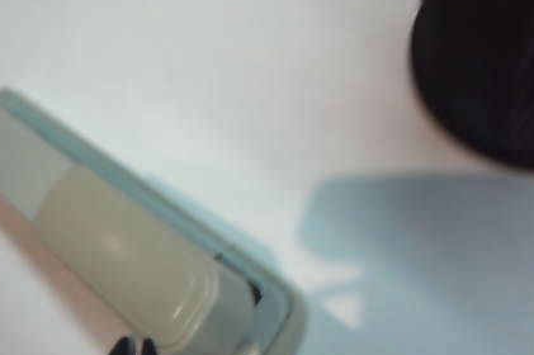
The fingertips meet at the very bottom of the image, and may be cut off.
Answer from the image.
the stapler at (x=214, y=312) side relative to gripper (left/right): Right.
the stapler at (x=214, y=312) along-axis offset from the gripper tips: 1.6 inches.
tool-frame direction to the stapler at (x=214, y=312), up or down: Down.
